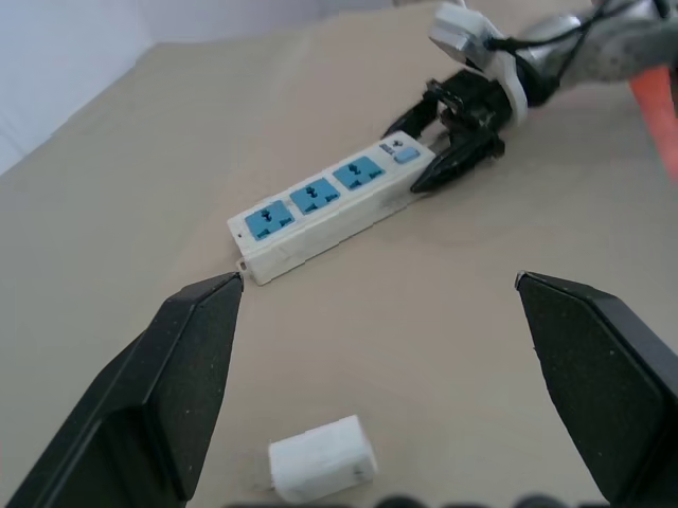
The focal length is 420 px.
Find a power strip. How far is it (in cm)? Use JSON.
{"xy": [302, 221], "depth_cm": 33.2}
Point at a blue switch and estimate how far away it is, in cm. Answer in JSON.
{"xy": [408, 153], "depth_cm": 35.6}
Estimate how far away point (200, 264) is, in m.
0.38
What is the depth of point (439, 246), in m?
0.33
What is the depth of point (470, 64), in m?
0.36
